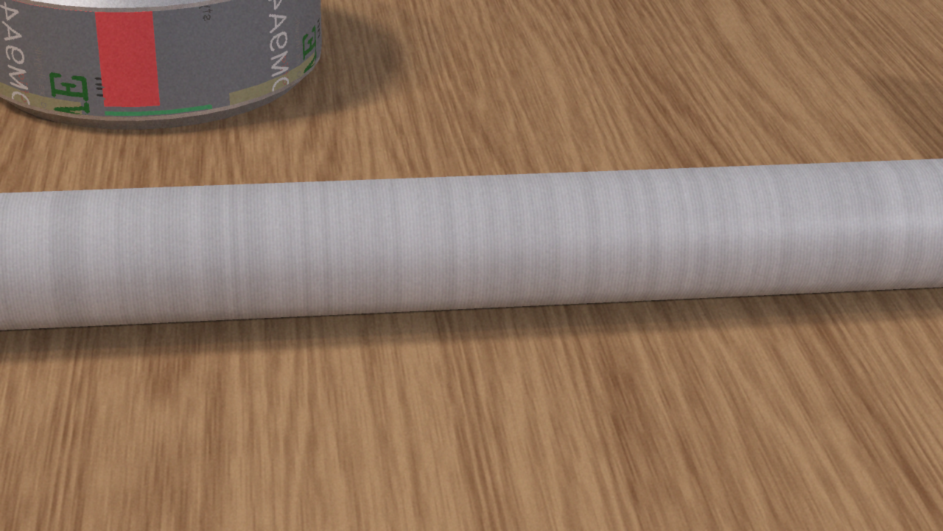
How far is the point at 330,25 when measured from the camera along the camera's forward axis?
436mm

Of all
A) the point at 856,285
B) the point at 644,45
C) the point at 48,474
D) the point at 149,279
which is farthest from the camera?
the point at 644,45

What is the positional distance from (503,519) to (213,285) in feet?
0.233

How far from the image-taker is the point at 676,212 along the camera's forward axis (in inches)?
11.61

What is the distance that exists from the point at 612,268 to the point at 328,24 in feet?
0.555

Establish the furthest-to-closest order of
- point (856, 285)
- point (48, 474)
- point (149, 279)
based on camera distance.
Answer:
point (856, 285)
point (149, 279)
point (48, 474)

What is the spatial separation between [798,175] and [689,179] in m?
0.021

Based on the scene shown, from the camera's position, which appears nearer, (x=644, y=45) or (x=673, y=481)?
(x=673, y=481)

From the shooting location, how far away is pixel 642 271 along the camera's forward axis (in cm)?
29.6

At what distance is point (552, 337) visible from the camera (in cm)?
29.9

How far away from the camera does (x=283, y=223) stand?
0.287 m

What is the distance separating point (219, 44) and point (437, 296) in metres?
0.106

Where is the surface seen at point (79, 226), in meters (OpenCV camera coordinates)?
(-0.068, -0.007, 0.284)

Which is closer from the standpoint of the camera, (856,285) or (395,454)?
(395,454)

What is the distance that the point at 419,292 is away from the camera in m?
0.293

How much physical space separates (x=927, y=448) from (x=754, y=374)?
0.110 ft

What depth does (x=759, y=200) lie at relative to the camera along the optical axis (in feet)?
0.975

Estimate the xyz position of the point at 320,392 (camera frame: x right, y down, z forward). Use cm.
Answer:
(-2.6, 2.2, 28.1)

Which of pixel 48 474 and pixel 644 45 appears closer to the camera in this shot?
pixel 48 474

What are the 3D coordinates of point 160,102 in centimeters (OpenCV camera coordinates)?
(-7.0, -3.7, 36.9)

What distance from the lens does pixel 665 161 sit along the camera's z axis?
0.365 metres

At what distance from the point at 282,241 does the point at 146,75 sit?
0.315ft

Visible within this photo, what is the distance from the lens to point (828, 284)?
0.304 metres
